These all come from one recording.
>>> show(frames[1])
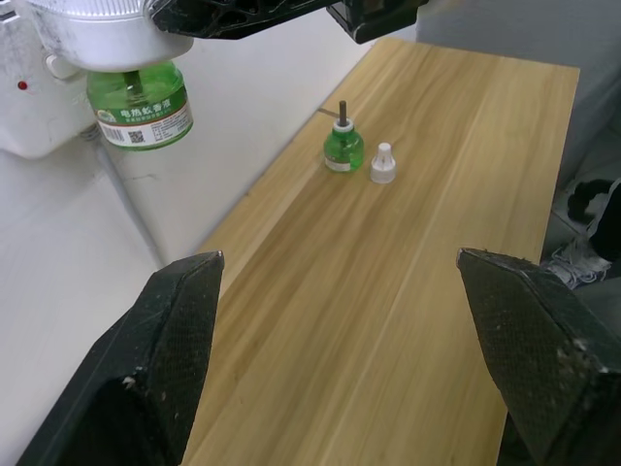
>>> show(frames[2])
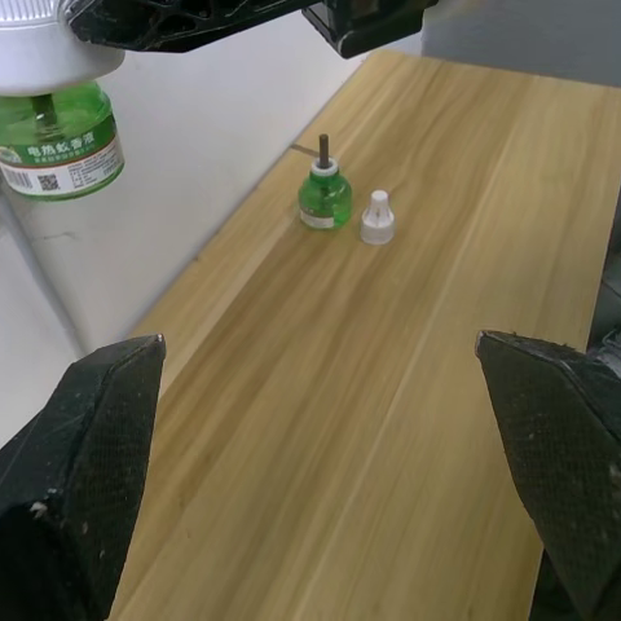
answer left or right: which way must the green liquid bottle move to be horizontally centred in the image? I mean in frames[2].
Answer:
right
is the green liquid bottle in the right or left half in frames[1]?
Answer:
left
